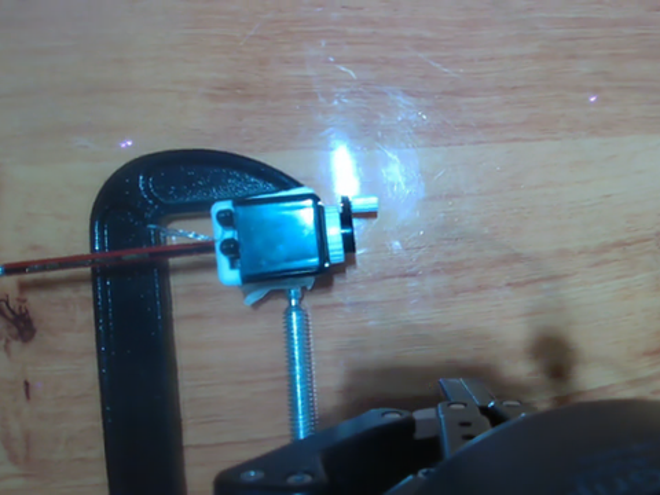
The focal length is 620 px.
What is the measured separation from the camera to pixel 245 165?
0.393 m

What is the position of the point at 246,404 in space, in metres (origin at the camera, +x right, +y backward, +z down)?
(-0.054, -0.407, 0.103)

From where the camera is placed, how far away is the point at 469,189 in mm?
402

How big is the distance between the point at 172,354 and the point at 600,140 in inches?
12.16

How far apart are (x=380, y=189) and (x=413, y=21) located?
11.2 cm

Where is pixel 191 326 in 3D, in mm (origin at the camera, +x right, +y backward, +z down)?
(-90, -409, 51)

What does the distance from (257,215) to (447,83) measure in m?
0.166

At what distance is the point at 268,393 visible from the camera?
407 millimetres

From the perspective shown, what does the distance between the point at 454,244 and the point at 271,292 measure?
0.405 ft

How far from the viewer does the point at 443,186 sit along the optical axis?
403 mm

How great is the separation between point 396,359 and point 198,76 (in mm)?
226

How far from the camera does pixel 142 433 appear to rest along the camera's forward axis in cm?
40.1

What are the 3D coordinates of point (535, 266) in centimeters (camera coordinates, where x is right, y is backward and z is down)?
(13.3, -39.9, 1.2)

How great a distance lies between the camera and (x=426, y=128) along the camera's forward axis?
1.326 ft

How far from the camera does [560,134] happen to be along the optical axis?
0.400 m

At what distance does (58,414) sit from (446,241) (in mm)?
276

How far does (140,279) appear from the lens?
1.312ft

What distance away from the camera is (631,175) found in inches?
15.63
